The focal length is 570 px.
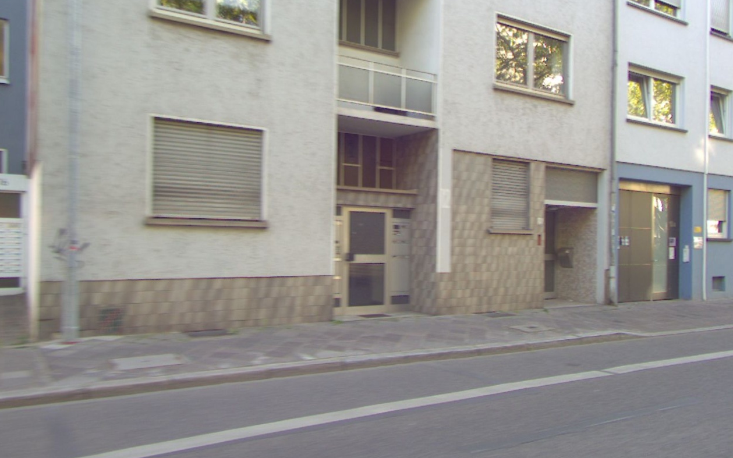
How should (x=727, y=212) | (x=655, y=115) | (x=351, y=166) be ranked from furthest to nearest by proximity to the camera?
(x=727, y=212) > (x=655, y=115) > (x=351, y=166)

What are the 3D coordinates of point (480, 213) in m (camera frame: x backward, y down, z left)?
(-11.85, -0.31, -2.31)

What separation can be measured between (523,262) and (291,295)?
5.64 metres

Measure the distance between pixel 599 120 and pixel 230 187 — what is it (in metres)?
9.35

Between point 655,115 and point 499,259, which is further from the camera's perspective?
point 655,115

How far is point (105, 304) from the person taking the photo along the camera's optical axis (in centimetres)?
779

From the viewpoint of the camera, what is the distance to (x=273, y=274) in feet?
30.3

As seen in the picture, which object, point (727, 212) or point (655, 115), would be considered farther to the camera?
point (727, 212)

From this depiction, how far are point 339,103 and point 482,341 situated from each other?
4.55 m

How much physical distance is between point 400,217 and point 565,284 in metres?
5.60

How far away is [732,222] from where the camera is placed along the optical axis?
17516 mm

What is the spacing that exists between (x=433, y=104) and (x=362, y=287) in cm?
421

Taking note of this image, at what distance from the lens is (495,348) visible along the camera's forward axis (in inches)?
341

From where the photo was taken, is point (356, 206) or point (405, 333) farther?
point (356, 206)

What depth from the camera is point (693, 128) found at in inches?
643

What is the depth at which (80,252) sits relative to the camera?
760cm

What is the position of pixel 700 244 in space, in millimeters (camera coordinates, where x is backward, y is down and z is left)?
(-16526, 422, -9253)

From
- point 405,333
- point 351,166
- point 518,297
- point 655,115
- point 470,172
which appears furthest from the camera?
point 655,115

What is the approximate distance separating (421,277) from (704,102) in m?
10.7

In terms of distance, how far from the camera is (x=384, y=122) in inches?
433

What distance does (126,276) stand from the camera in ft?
26.1

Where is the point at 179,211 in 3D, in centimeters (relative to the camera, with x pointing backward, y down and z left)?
(-846, -25, 282)

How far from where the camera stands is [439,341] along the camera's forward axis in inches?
328
